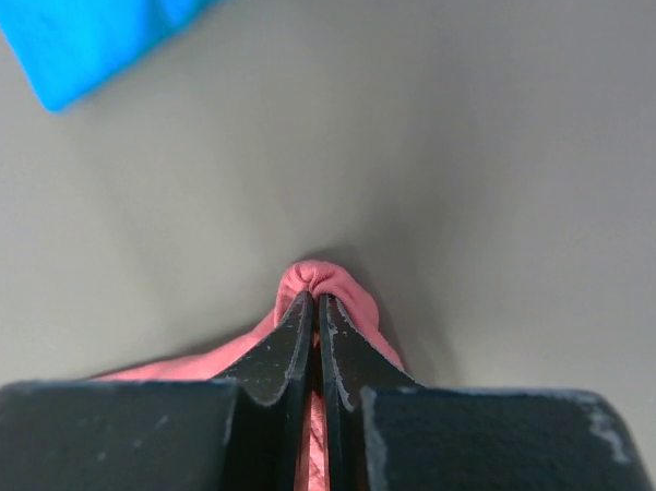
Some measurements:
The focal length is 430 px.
Query: Which is more close to camera, the spot at pixel column 628, row 312 or the spot at pixel column 152, row 340?
Result: spot at pixel column 628, row 312
Query: How far is it from the spot at pixel column 647, row 371 over to the spot at pixel column 513, row 79, in centimetres? Just the number.
Result: 9.3
Query: closest to cam between the spot at pixel column 295, row 168 and the spot at pixel column 16, row 480?
Result: spot at pixel column 16, row 480
